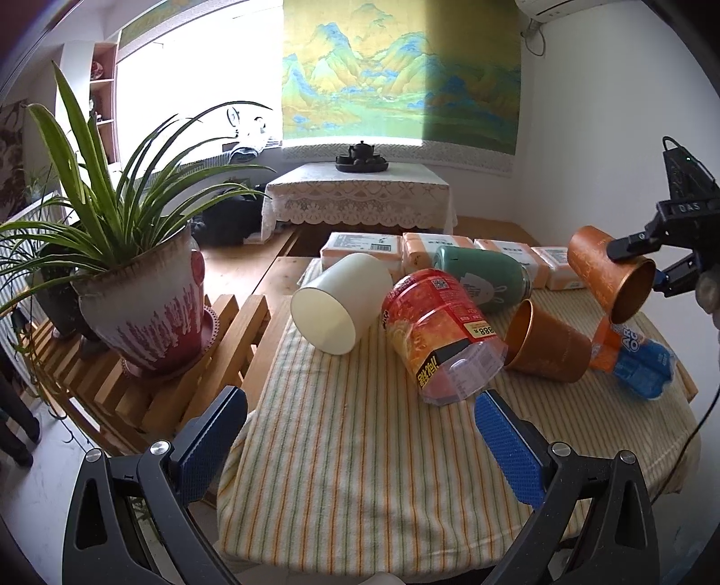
Q1. Hey, how wide's the white cup at (336, 307)? A rough figure will do.
A1. Roughly 7 cm

Q2. For my depth test, please say which of the green flask at (496, 281) and the potted plant at (138, 273) is the farther object.
A2. The green flask

Q3. Identify the one closer to the camera: the white cup at (336, 307) or the striped cloth at (346, 476).
A3. The striped cloth

Q4. Between the striped cloth at (346, 476) and the potted plant at (138, 273), how far is it? A rough figure will do.
A4. Roughly 23 cm

Q5. What's the 3D distance the green flask at (496, 281) to the white cup at (336, 307)? A rough figure will do.
A5. Roughly 18 cm

